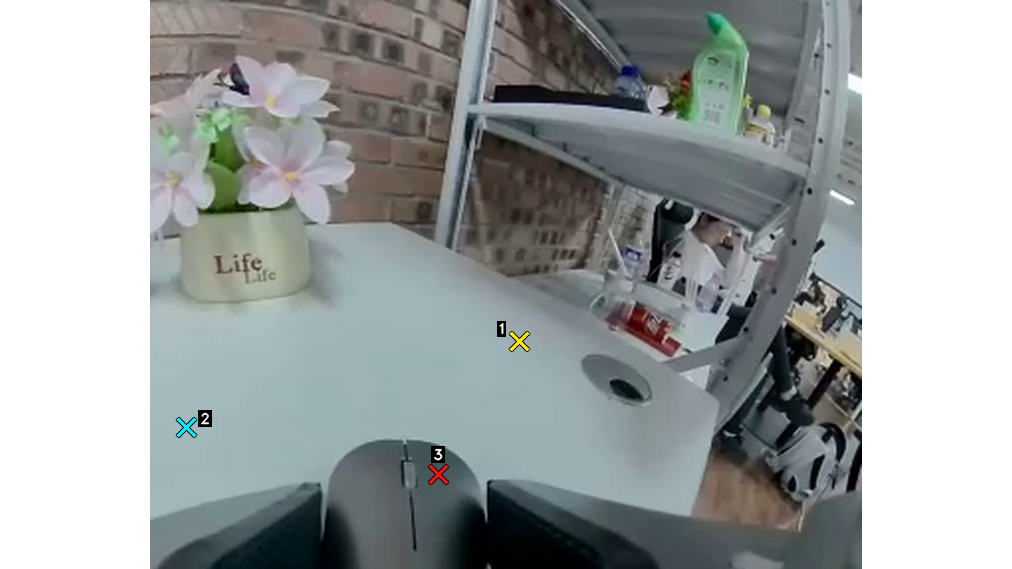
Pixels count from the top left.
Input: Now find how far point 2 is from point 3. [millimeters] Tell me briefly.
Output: 130 mm
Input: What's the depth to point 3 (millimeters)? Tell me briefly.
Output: About 89 mm.
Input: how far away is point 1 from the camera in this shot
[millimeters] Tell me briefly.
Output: It's 263 mm away.
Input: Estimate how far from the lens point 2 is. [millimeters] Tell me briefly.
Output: That's 79 mm.
